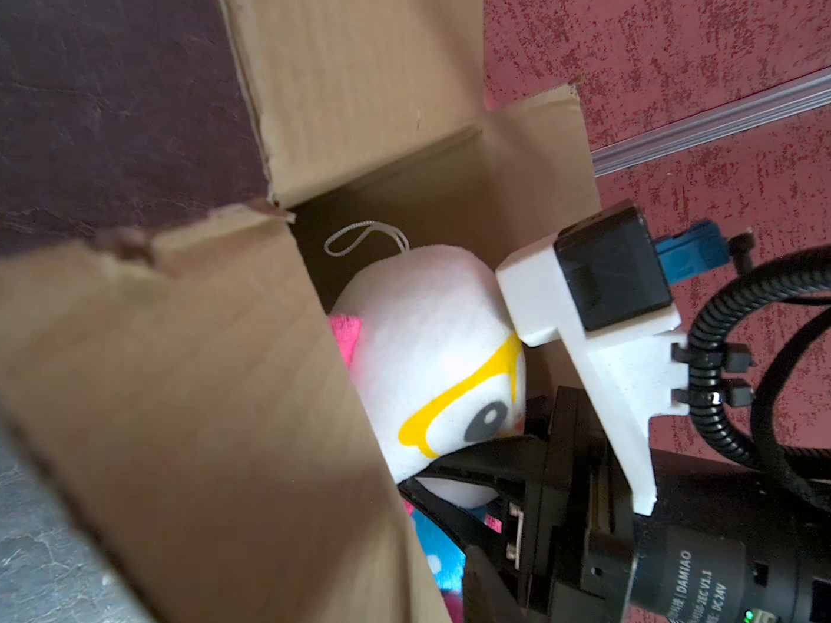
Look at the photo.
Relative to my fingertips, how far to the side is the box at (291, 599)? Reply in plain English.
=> The left/right gap between the gripper fingers and the box at (291, 599) measures 1.1 cm to the left.
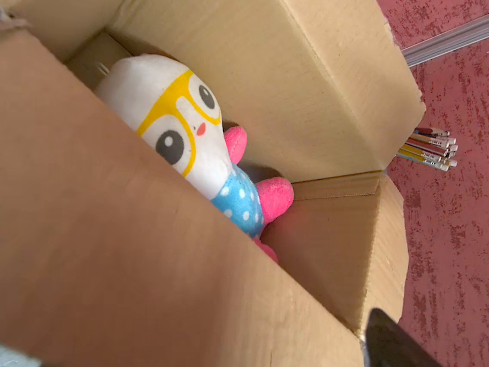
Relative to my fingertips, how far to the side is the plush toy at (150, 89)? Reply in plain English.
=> The left/right gap between the gripper fingers and the plush toy at (150, 89) measures 5.6 cm to the left.
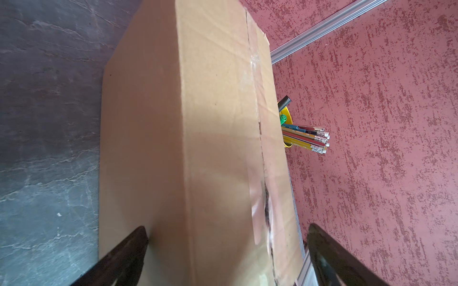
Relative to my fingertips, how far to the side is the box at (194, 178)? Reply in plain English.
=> The left/right gap between the gripper fingers and the box at (194, 178) measures 1.6 cm to the left.
